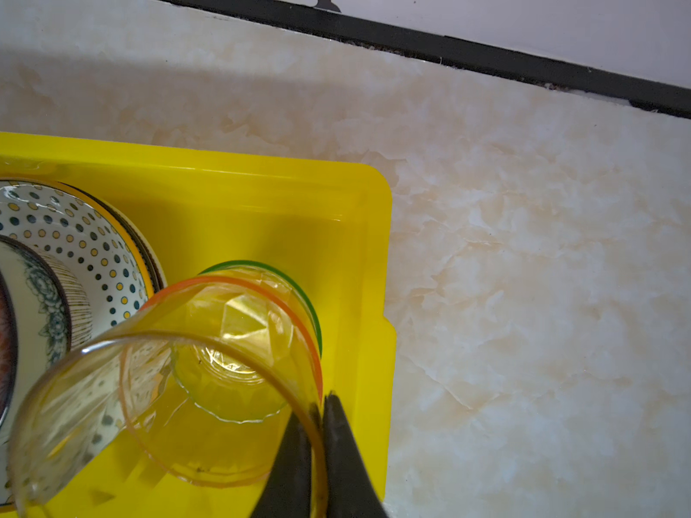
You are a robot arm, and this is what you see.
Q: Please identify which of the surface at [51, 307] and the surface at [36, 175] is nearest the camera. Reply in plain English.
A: The surface at [51, 307] is in front.
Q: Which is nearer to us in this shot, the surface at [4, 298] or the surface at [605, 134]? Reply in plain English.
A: The surface at [4, 298] is in front.
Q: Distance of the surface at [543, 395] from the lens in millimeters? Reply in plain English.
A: That's 267 mm.
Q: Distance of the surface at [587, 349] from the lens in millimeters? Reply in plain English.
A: It's about 271 mm away.
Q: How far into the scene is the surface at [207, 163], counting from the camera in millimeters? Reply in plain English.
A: I'd say 150 mm.
